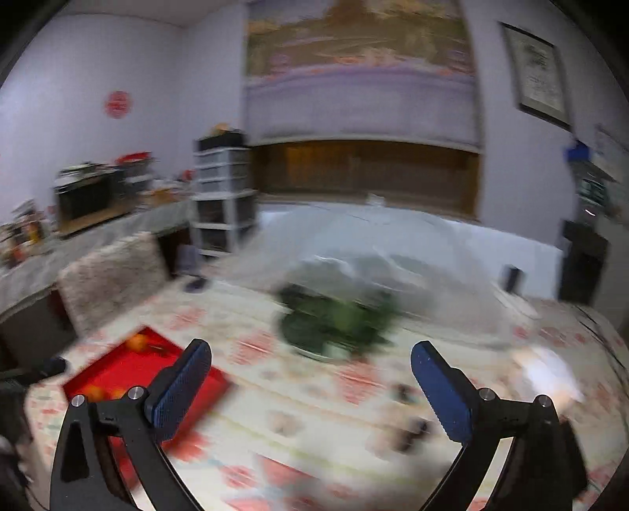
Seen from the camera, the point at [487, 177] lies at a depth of 1.00 m.
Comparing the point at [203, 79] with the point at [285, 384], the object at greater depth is the point at [203, 79].
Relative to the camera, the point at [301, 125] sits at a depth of 1.30 m.
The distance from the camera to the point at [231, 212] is 1.43 m.
